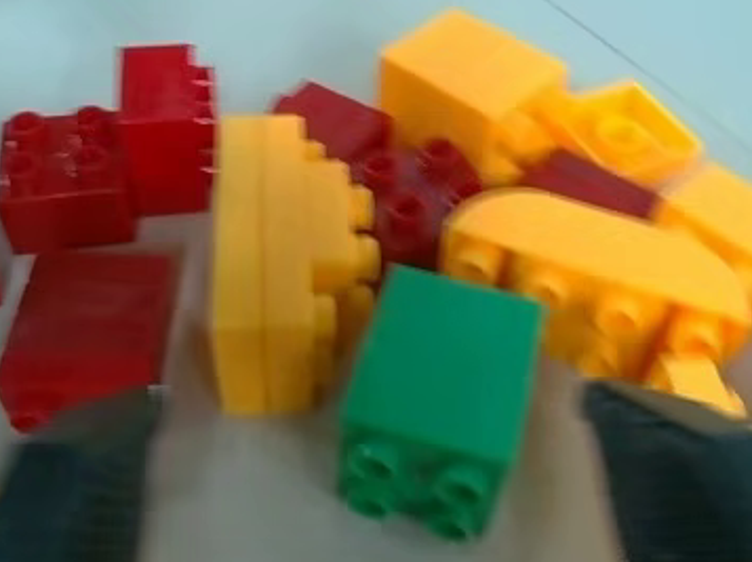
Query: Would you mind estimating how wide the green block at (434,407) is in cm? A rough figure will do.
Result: Just about 3 centimeters.
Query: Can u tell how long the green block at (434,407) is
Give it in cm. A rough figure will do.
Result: It's 4 centimeters long.
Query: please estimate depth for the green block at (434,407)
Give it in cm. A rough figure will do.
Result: Looks like 14 centimeters.
